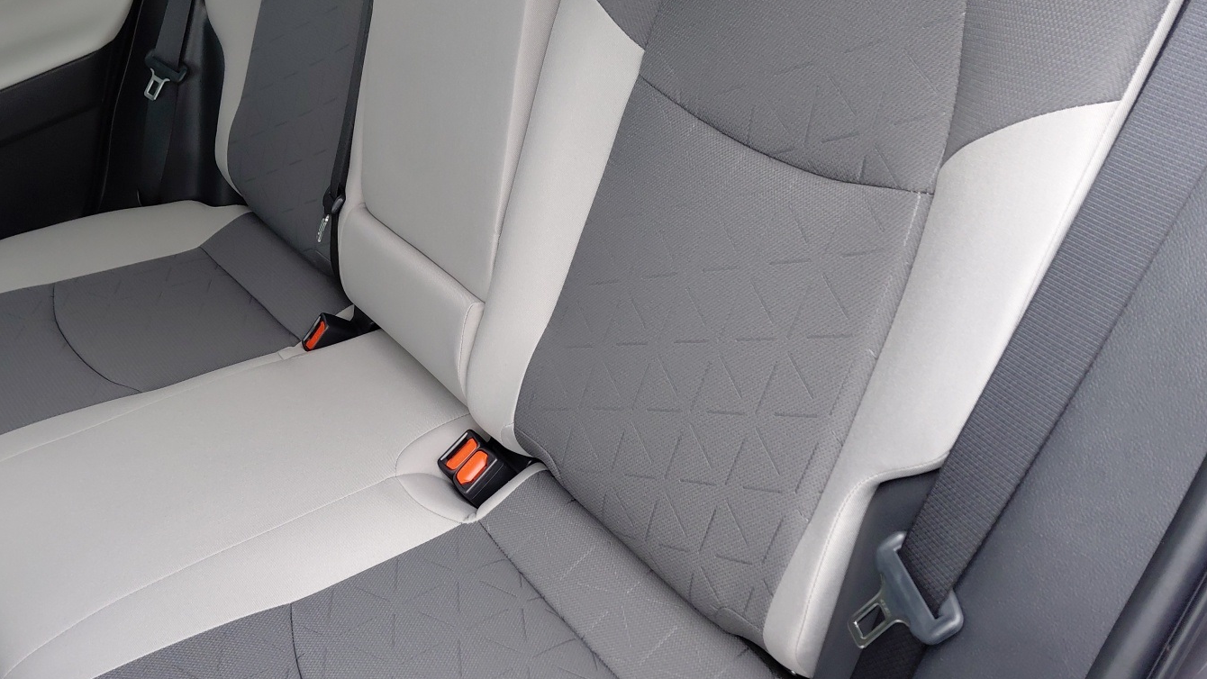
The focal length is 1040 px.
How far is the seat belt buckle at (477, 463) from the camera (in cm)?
103.4
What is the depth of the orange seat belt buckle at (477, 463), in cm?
103.4
